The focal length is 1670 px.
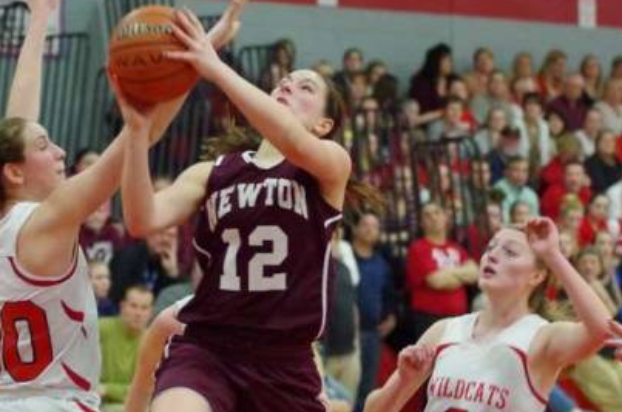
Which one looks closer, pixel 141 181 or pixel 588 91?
pixel 141 181

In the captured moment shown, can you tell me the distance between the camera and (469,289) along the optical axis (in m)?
13.2

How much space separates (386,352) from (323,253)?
26.1 feet

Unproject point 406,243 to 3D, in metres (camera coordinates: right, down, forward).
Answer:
(0.80, 0.31, 13.99)

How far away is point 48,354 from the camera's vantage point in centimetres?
470

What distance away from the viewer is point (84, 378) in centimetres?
474

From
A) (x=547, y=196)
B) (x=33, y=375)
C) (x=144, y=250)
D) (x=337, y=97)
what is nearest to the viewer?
(x=33, y=375)

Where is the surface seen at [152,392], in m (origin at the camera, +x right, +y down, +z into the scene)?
(-0.56, 0.66, 5.85)

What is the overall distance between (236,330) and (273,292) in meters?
0.16

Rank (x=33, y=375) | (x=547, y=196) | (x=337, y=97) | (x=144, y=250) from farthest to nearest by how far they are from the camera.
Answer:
(x=547, y=196), (x=144, y=250), (x=337, y=97), (x=33, y=375)

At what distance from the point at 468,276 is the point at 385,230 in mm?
1476

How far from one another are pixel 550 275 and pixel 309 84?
4.28ft

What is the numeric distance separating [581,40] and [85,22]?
20.9 ft

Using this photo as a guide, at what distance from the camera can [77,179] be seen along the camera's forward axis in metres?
4.63

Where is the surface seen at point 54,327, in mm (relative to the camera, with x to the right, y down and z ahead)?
(-726, 345, 4714)

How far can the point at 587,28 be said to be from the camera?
62.7 ft

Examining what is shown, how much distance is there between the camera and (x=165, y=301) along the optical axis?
828cm

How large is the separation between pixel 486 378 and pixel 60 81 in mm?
9931

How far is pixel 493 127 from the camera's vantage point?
15659mm

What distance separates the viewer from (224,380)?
4962 mm

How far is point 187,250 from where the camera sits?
1227 centimetres

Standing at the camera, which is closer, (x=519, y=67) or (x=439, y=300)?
(x=439, y=300)

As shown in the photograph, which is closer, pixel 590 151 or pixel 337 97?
pixel 337 97
